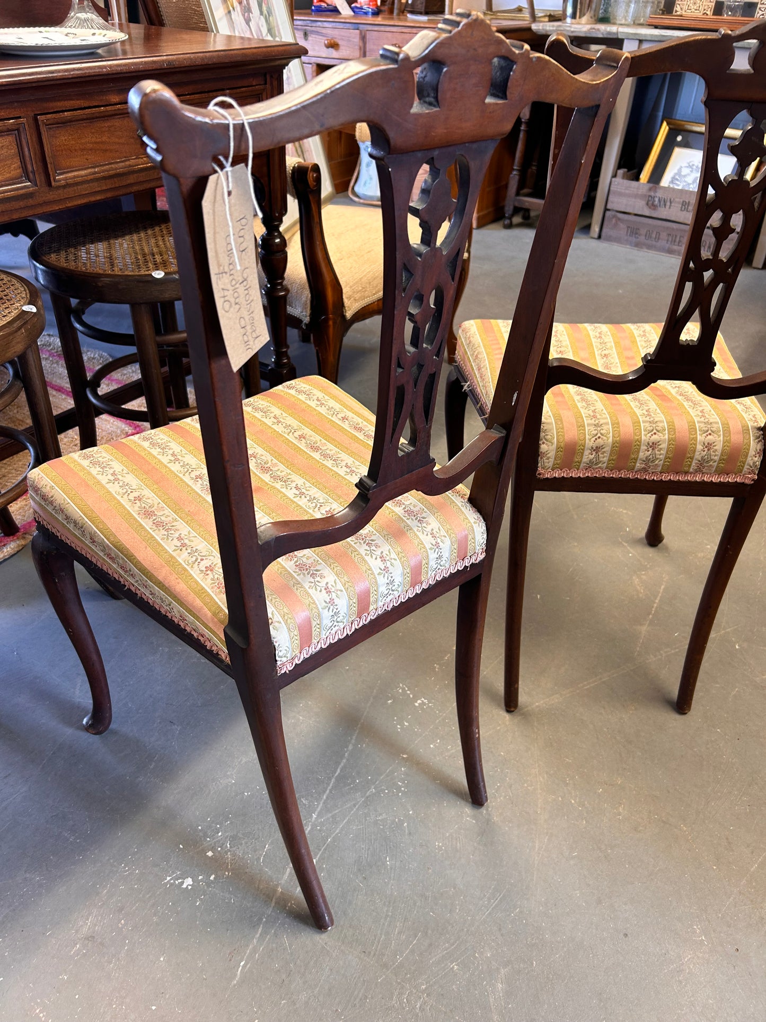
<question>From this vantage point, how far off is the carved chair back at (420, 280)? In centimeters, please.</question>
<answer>81.4cm.</answer>
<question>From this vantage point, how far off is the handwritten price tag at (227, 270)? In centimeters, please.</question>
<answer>70.3cm.</answer>
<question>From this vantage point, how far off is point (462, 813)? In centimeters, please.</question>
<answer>123.9cm.</answer>
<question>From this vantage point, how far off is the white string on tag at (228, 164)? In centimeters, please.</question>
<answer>67.5cm.</answer>
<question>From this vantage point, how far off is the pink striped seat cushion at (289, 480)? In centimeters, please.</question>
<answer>106.4cm.</answer>
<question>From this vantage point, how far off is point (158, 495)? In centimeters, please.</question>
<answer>105.3cm.</answer>
